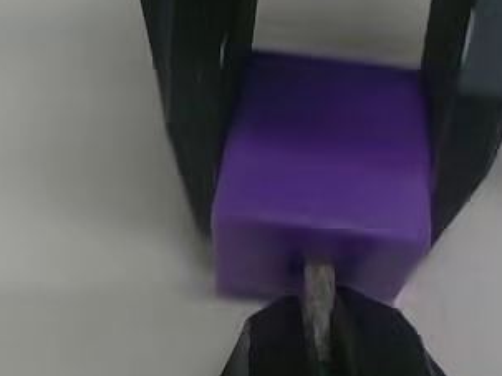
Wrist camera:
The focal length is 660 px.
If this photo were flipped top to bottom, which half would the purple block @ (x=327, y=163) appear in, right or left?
Right
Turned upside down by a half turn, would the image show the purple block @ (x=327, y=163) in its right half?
No
